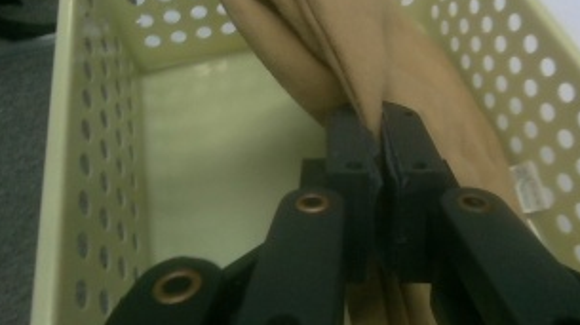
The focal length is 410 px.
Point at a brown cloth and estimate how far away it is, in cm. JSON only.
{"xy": [345, 50], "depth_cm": 10.9}
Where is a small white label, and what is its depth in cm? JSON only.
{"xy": [529, 189], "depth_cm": 20.9}
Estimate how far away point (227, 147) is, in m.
0.231
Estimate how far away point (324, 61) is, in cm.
11.8
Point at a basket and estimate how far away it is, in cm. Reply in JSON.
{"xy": [185, 137], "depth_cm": 23.2}
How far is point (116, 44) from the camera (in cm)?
22.0
